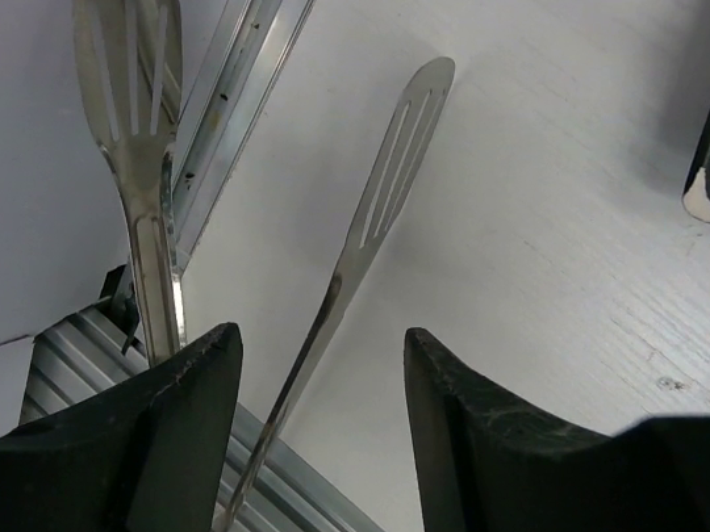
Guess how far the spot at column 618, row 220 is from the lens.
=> 5.8 in
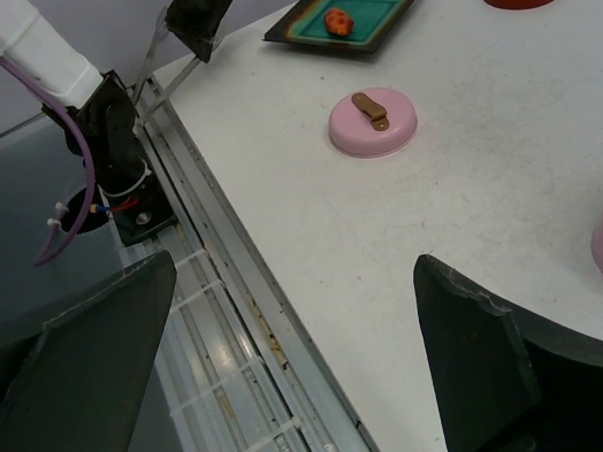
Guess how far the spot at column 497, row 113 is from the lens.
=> 20.7 in
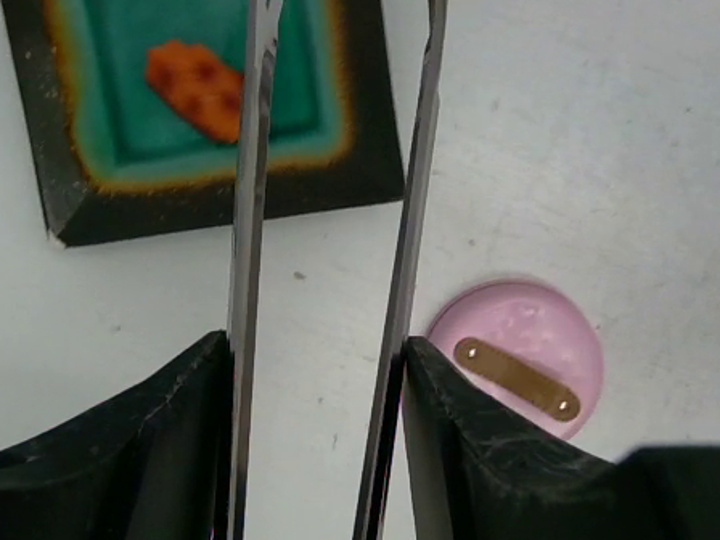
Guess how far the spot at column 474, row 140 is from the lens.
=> 14.8 in
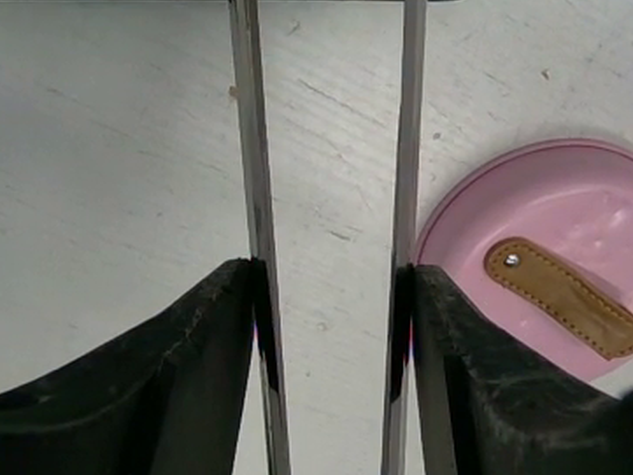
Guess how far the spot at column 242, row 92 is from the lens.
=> 9.0 in
